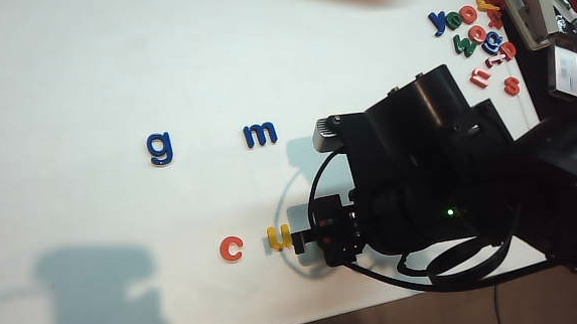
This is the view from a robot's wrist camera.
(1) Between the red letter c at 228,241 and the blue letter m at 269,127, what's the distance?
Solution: About 0.131 metres
